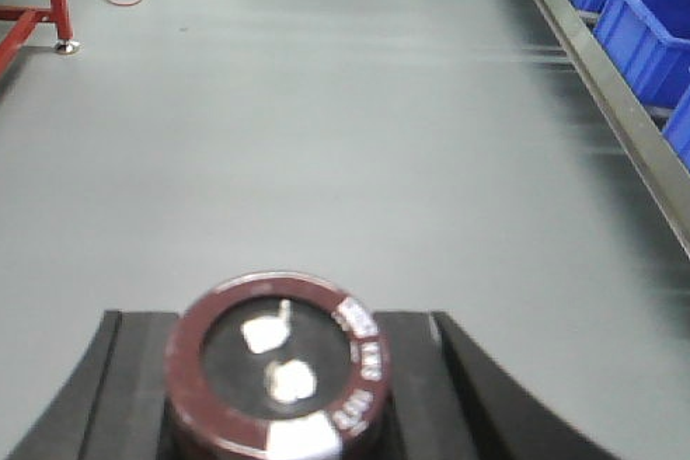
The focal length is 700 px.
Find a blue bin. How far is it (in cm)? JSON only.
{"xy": [659, 27], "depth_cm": 149.9}
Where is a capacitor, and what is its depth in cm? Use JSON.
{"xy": [279, 361], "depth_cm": 10.1}
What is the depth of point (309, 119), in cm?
205.9
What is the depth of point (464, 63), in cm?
231.9
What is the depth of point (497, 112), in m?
2.101
